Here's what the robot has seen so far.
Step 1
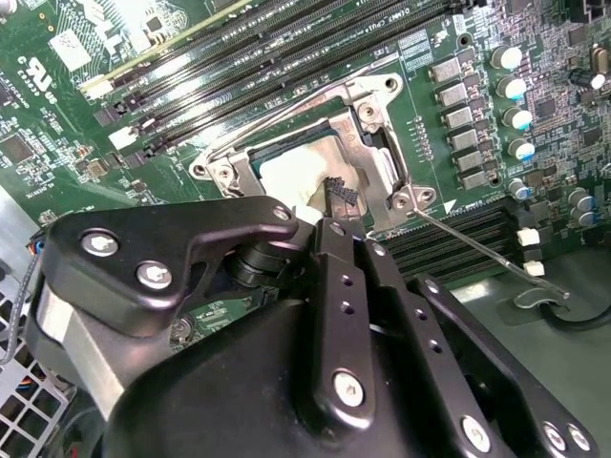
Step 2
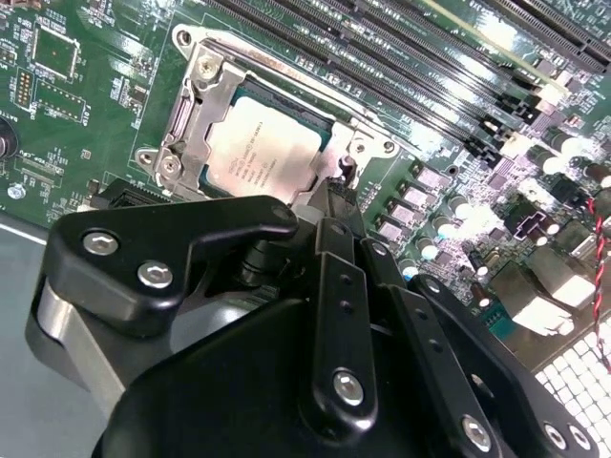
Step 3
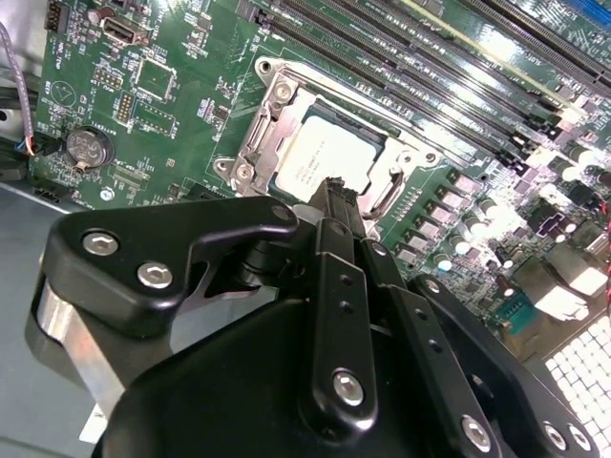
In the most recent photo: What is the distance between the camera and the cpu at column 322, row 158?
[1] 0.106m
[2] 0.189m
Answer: [2]
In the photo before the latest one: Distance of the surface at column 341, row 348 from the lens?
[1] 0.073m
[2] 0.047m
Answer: [1]
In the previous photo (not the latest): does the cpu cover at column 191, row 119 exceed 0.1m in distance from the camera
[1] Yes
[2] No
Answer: [1]
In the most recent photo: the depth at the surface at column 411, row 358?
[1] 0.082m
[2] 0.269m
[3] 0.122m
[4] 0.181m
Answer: [1]
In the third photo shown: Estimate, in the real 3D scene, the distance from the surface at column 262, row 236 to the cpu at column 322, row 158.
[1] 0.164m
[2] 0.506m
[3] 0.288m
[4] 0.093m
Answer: [4]
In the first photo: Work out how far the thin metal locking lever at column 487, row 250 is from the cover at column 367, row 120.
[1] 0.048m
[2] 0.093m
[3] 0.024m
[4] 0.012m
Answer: [2]
